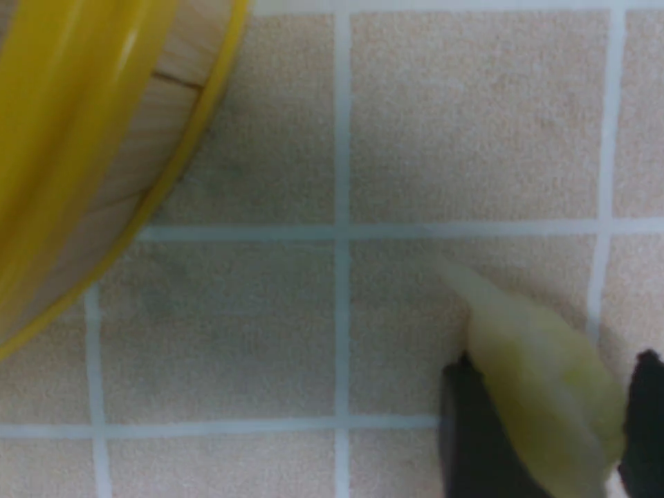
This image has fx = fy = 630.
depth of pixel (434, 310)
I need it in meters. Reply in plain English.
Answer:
The depth of pixel (434, 310) is 0.129 m.
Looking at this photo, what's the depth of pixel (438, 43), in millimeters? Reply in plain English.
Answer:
The camera sees pixel (438, 43) at a depth of 119 mm.
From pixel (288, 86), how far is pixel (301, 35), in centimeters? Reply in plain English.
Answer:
The real-world distance between pixel (288, 86) and pixel (301, 35) is approximately 0.9 cm.
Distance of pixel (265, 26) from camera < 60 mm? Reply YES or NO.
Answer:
NO
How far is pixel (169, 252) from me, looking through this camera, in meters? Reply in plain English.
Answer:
From where the picture was taken, pixel (169, 252) is about 0.124 m away.
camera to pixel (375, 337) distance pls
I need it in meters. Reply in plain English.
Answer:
The distance from the camera to pixel (375, 337) is 0.129 m.
